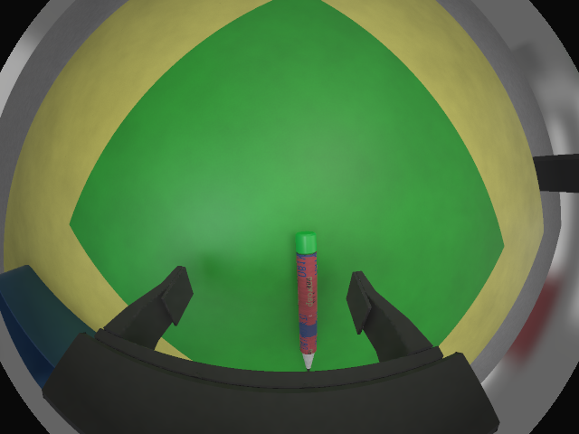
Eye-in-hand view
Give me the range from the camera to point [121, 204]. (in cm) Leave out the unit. 11.3
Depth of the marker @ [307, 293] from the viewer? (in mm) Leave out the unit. 118
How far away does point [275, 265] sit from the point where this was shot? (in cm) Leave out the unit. 12.7
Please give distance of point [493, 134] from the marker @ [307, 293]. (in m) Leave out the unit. 0.278
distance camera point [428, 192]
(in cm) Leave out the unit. 13.3
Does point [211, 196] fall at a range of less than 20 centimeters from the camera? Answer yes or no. yes
